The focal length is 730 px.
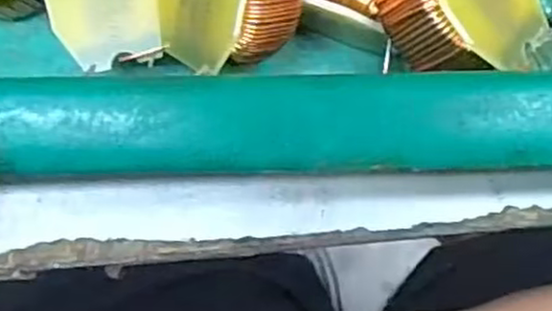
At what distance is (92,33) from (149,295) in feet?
0.730

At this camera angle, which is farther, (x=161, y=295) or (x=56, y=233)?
(x=161, y=295)

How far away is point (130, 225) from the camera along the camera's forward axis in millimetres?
179

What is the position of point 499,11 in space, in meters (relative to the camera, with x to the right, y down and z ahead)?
(0.043, -0.028, 0.138)

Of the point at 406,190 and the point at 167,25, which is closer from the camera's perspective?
the point at 167,25

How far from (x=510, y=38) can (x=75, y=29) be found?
8.9 cm

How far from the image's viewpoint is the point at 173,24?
151 millimetres

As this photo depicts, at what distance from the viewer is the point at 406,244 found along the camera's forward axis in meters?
0.451

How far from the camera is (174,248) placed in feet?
0.593

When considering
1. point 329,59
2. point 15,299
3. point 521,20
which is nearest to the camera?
point 521,20

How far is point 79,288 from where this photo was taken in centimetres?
33.8

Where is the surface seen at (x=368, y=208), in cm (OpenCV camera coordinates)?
(2.3, 1.3, 18.0)

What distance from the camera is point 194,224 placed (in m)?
0.180

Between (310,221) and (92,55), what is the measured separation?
0.213ft

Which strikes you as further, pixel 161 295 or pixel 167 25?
pixel 161 295

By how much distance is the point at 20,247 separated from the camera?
180mm

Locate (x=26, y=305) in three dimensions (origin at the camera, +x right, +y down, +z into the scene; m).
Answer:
(-0.111, 0.066, 0.330)

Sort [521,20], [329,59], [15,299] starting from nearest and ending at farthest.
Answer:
[521,20], [329,59], [15,299]

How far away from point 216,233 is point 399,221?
4.5 centimetres

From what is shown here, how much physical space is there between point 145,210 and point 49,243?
24 mm

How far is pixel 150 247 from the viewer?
0.180 m

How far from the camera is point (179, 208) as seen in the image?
179mm

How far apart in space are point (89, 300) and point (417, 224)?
0.680 feet
